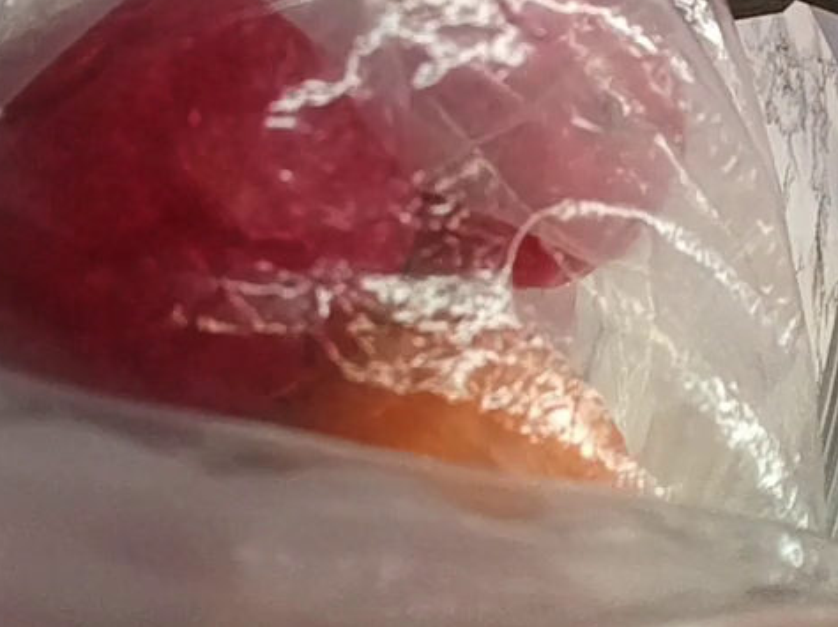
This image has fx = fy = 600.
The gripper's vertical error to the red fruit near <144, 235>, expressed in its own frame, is 4.8 centimetres up.
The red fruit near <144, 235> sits 6.9 centimetres from the gripper's fingertips.
